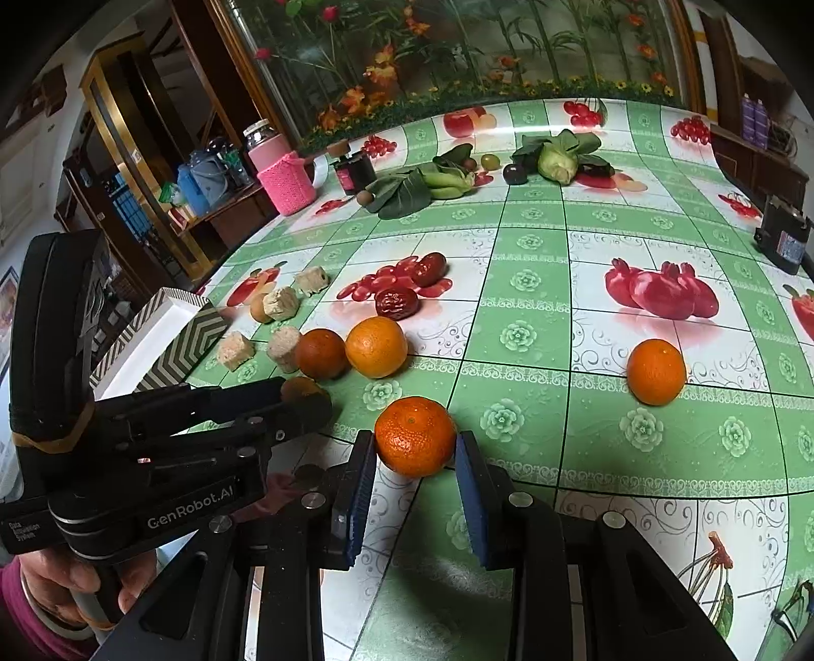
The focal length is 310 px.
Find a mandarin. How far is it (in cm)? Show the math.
Position in the image: (413, 432)
Endpoints: (409, 396), (422, 476)
Size in pixels = √((422 − 409)² + (476 − 396)²) = 81 px
Physical size ≈ 3.1 cm
Depth = focal length × physical size ÷ size in pixels = 310 × 3.1 ÷ 81 = 11.9 cm
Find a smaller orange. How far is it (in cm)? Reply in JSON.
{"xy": [657, 370], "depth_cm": 10.6}
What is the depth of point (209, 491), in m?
0.076
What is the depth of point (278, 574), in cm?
5.1
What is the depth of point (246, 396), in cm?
16.2
